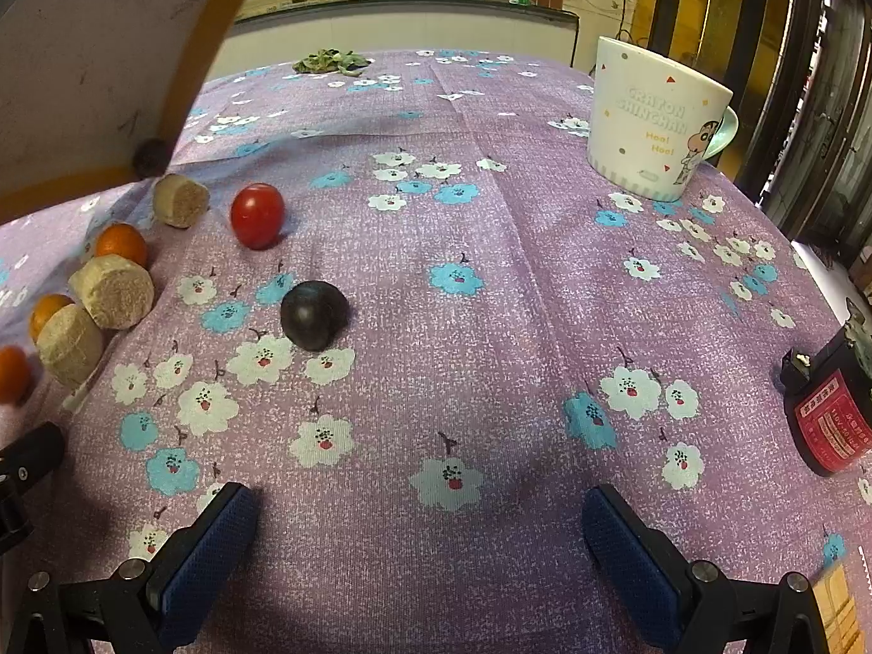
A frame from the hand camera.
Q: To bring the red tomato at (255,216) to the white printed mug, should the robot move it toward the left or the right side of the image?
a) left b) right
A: b)
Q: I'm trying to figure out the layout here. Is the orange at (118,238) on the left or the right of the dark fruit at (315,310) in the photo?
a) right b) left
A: b)
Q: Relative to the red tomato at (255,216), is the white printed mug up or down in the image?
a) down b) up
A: b)
